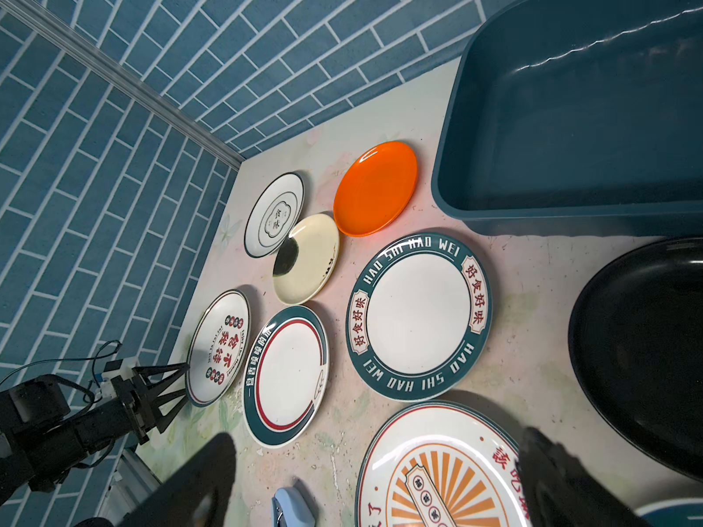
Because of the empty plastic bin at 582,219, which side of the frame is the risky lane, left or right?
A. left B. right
B
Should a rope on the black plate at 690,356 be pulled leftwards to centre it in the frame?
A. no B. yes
B
